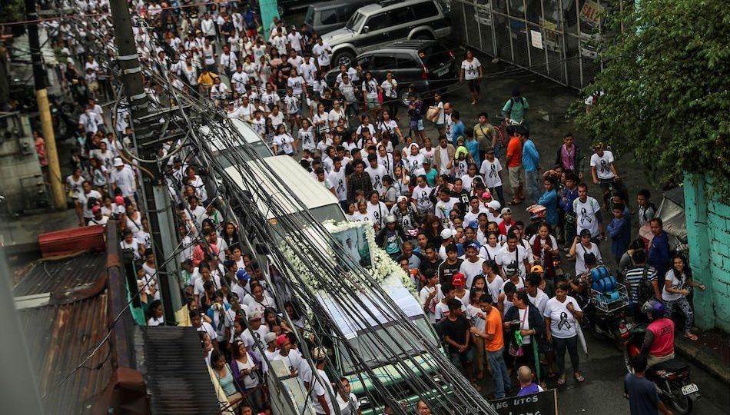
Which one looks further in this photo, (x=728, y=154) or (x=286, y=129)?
(x=286, y=129)

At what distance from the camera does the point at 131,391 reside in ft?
16.5

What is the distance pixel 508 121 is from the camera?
1847cm

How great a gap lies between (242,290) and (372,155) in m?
4.67

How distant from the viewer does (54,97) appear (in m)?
25.8

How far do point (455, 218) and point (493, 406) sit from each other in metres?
5.27

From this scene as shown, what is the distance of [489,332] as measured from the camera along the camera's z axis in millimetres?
10898

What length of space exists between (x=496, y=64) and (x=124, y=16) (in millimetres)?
16167

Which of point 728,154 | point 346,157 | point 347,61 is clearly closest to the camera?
point 728,154

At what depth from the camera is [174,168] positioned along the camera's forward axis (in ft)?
46.3

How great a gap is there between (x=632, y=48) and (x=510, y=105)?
6228mm

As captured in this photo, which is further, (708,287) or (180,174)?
(180,174)

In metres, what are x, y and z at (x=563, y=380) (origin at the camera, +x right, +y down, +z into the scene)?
(2.64, 2.30, 11.33)

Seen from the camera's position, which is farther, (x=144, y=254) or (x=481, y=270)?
(x=144, y=254)

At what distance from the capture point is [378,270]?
495 inches

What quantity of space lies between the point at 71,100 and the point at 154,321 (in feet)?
55.9

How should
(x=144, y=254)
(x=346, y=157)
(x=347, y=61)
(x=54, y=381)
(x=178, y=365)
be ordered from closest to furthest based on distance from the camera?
(x=54, y=381) → (x=178, y=365) → (x=144, y=254) → (x=346, y=157) → (x=347, y=61)

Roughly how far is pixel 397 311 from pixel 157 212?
15.1 feet

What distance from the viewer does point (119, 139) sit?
10000 millimetres

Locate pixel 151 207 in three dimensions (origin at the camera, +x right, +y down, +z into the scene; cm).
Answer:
(-270, 0, 1082)

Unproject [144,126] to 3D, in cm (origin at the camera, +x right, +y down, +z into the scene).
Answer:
(-268, -98, 1034)

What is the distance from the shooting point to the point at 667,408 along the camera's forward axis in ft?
34.1

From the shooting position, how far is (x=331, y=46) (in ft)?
83.9
